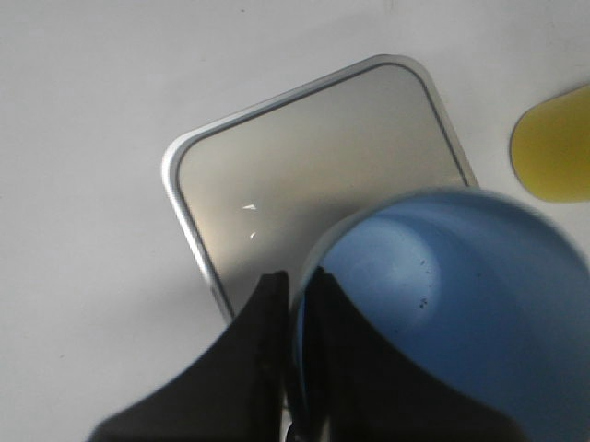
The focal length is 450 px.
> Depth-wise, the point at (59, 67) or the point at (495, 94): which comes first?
the point at (59, 67)
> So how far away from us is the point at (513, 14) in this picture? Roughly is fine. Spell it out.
twenty-eight centimetres
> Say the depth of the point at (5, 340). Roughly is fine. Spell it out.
twenty-three centimetres
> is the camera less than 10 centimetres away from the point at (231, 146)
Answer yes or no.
no
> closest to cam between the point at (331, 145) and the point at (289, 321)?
the point at (289, 321)
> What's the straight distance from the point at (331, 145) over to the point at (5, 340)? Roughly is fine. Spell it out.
nineteen centimetres
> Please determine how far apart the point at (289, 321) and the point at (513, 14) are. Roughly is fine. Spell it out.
twenty-six centimetres
